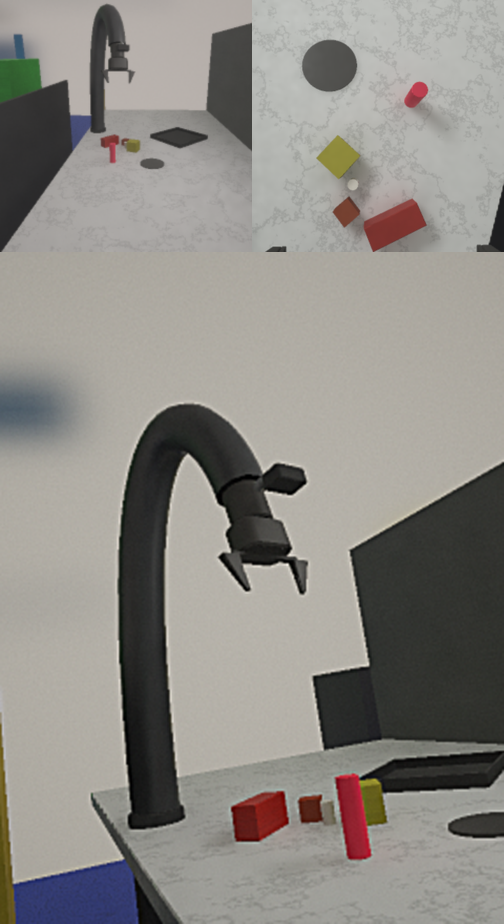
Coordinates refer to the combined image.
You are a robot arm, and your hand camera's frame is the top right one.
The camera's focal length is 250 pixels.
### How far ahead of the fingertips is the block at pixel (346, 212), measured along the gripper's pointing direction?
Roughly 249 mm.

### To get the tool pointing straight at the cylinder, which way do I go and by how much?
Adjust 52 mm to the right and 58 mm up.

### Which is nearer to the fingertips of the gripper, the cap at pixel (353, 184) or the coaster at pixel (329, 65)?
Pretty sure it's the cap.

### So is the block at pixel (346, 212) left of the fingers, or right of them?
My answer: left.

### Forward distance along the gripper's axis, fingertips to the cylinder?
The cylinder: 258 mm.

